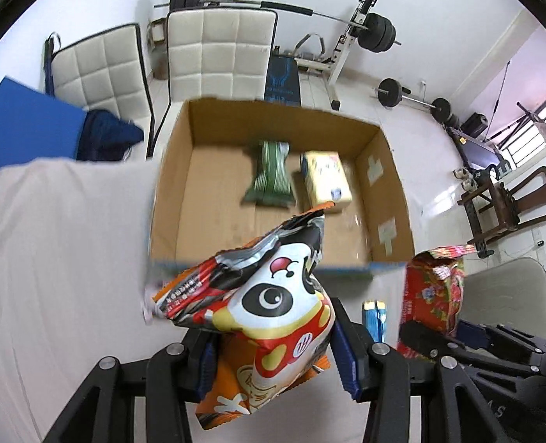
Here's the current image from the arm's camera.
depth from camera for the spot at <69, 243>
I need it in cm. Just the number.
29.9
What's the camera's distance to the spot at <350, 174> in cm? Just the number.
43.6
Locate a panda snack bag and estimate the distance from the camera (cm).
<270, 310>, 7.3 centimeters
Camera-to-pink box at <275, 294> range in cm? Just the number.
Not found.
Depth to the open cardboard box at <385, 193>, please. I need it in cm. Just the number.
35.0
